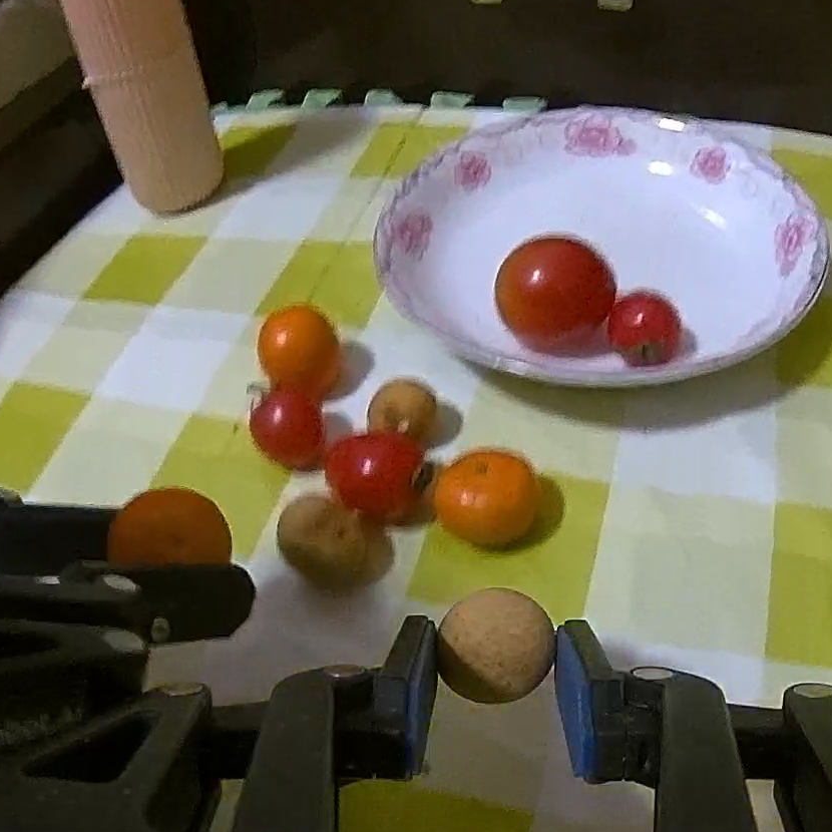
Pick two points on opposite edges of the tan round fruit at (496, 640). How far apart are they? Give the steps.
Actual span ≈ 2.2 cm
Edges: (496, 587), (496, 705)
Span in pixels = 705 - 587 = 118 px
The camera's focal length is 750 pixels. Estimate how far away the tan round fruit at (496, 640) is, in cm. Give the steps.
Distance from the camera = focal length * actual span / span in pixels = 750 * 2.2 / 118 = 14.0 cm
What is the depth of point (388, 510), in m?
0.234
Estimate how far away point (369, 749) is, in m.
0.095
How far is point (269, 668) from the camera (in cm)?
21.6
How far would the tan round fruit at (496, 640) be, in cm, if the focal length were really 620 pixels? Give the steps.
Distance from the camera = focal length * actual span / span in pixels = 620 * 2.2 / 118 = 11.6 cm
